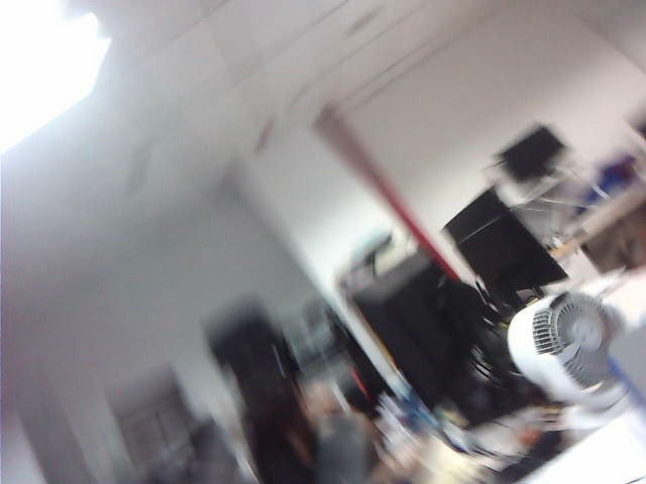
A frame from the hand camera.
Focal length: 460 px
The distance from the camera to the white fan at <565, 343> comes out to 0.94 m.
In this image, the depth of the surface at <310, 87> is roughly 2.71 m.
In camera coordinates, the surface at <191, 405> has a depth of 2.84 m.
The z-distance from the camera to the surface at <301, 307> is 2.99 m.
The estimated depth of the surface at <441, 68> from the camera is 3.43 m.
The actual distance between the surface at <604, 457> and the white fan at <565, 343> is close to 0.24 m.
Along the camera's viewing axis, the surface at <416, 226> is 3.11 m out.
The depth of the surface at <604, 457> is 0.74 m.
